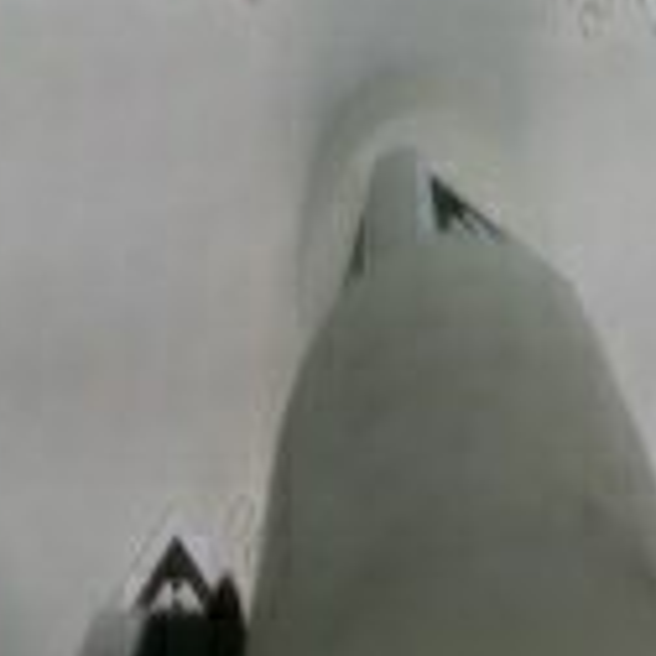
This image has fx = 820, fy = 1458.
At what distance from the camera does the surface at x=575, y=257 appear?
around 15.4 cm

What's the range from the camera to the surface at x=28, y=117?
around 14.9 cm

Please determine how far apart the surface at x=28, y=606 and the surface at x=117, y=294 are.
around 3.8 cm

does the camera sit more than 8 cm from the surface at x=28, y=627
yes

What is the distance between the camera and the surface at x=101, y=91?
around 14.8 cm

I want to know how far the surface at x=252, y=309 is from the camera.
around 15.6 cm

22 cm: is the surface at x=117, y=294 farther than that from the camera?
no

